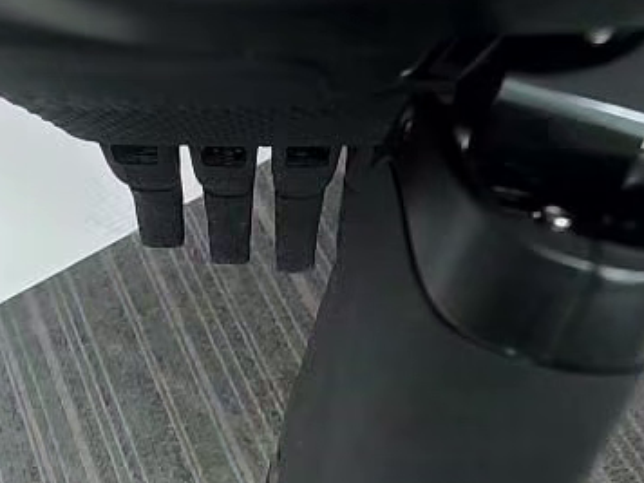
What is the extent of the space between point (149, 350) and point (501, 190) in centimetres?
59.1

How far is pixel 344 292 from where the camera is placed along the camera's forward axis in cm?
7.3

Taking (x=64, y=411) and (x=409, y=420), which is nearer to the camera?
(x=409, y=420)

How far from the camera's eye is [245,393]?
0.581 metres

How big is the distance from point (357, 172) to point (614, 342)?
37mm

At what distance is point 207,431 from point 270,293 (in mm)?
158

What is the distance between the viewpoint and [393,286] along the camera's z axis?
0.066 meters

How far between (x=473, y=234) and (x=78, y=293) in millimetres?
642

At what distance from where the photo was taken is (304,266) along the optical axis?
15.1 cm

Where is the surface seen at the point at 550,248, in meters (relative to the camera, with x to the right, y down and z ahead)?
(0.022, 0.001, 0.055)

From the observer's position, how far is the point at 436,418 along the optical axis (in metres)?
0.067

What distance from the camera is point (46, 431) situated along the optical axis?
585 mm

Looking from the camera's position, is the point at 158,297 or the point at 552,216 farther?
the point at 158,297

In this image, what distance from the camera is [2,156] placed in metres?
0.438

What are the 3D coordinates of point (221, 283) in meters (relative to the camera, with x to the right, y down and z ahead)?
(-0.114, 0.048, 0.613)

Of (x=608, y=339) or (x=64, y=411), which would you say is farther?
(x=64, y=411)

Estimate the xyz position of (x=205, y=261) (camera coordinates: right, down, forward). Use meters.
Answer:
(-0.134, 0.023, 0.621)

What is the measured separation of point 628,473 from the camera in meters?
0.539

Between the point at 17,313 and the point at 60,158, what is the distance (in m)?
0.249

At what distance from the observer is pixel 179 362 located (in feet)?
1.950
